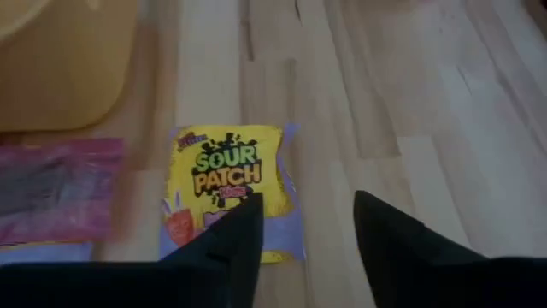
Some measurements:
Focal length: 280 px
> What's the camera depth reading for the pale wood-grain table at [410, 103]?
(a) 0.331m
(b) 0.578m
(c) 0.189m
c
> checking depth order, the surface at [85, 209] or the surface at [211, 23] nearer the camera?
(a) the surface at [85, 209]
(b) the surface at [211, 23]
a
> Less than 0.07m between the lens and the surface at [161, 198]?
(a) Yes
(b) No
b
